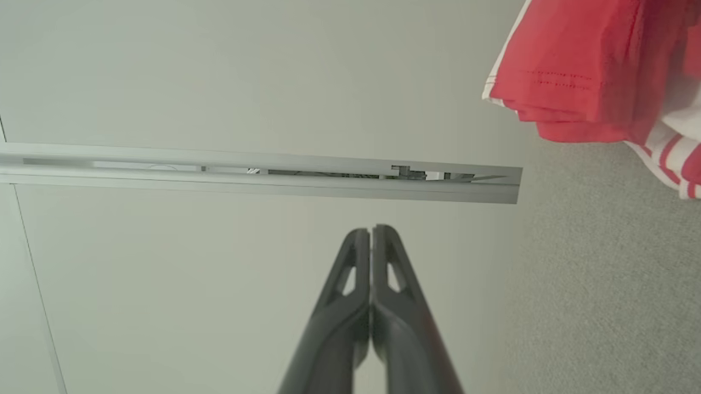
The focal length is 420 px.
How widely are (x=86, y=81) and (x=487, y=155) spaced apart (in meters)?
0.738

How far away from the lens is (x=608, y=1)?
19.2 cm

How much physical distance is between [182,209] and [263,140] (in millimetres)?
214

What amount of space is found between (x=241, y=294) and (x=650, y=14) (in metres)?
0.817

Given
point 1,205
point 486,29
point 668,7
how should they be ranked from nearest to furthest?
point 668,7 < point 486,29 < point 1,205

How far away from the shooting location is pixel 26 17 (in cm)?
74.1

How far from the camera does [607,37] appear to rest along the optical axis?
189 mm

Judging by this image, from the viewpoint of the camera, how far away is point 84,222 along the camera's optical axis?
2.758ft

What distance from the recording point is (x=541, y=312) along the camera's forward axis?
335 millimetres

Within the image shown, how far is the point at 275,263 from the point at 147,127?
348 mm

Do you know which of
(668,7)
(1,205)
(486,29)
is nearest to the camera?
(668,7)

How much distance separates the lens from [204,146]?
0.794 meters

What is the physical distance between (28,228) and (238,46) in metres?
0.561

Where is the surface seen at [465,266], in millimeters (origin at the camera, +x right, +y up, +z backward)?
(226, -136, -815)

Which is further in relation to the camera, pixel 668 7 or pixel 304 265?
pixel 304 265

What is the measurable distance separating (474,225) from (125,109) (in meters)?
0.683

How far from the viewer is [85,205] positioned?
0.829 m

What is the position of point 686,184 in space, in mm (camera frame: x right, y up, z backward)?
(163, 6, -193)

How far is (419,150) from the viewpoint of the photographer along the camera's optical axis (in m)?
0.773

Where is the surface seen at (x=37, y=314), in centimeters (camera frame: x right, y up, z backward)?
(-64.8, -24.4, -88.2)

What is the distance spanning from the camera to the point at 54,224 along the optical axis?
2.768 ft

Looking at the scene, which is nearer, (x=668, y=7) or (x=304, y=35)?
(x=668, y=7)
